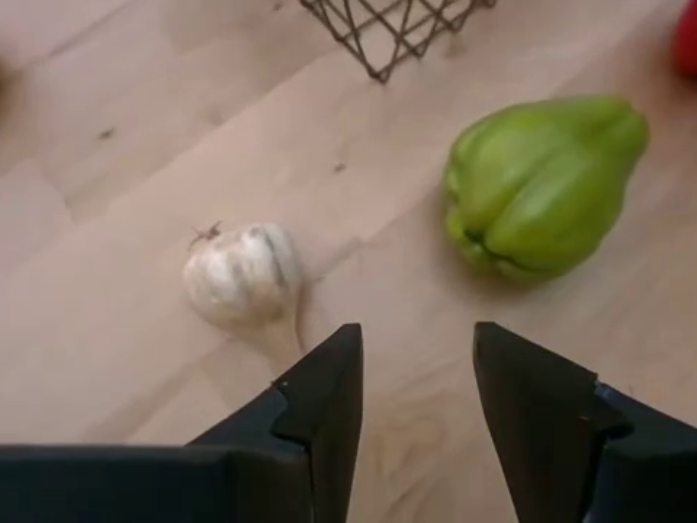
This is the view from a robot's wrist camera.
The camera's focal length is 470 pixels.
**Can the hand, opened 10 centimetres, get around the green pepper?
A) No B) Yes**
B)

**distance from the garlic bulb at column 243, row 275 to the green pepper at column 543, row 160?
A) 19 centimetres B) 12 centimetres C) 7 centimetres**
B)

